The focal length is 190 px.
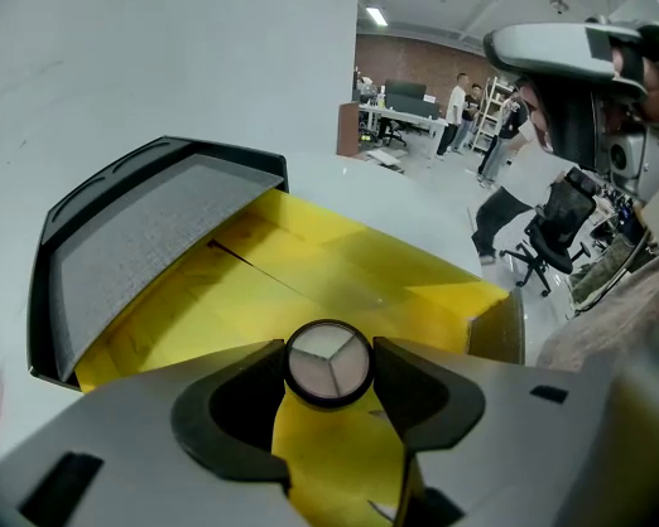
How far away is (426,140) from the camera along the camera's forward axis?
2.897m

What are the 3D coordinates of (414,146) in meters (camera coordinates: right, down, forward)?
(1.420, -1.903, 2.635)

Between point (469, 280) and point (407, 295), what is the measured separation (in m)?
0.047

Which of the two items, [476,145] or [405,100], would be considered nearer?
[405,100]

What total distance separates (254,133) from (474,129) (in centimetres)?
423.8

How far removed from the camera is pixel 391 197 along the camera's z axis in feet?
0.786

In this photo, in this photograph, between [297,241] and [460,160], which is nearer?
[297,241]

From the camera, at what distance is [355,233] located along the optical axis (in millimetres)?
138

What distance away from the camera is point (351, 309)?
137mm

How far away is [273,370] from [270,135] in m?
0.672

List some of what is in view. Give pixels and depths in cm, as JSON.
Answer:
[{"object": "small round makeup compact", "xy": [328, 366], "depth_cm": 9.0}]

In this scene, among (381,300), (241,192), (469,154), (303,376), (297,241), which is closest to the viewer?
(303,376)

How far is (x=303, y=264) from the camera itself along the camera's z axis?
6.22 inches

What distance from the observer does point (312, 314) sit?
0.134 metres

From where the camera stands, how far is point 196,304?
0.129 m

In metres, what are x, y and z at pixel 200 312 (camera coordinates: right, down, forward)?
(-0.097, 0.039, 0.127)

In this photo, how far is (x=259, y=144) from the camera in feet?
1.647

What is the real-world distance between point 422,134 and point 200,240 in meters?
4.443
